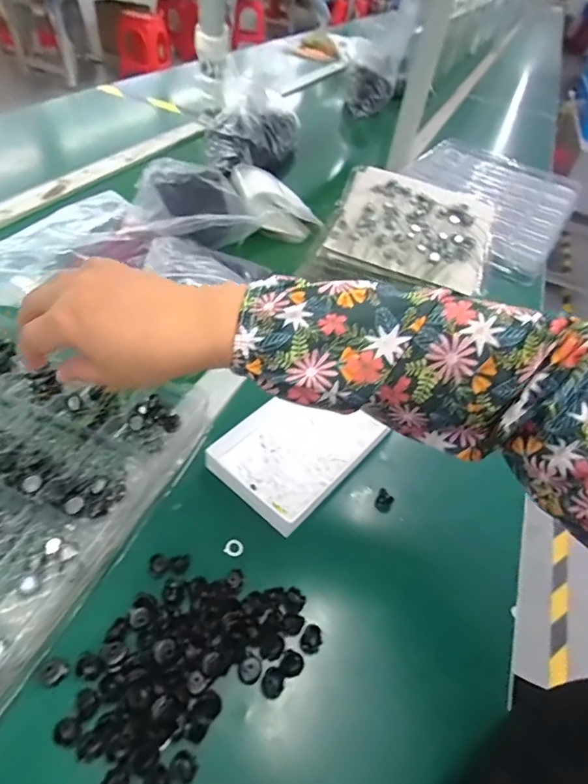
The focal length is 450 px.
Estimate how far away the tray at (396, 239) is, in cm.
57.8
